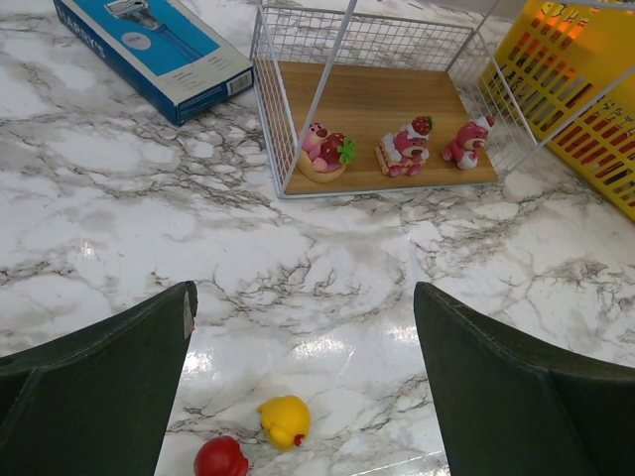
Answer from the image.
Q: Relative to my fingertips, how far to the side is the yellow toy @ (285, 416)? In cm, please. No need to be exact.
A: left: 2
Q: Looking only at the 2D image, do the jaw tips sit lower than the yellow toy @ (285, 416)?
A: no
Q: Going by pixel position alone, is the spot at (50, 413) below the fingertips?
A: yes
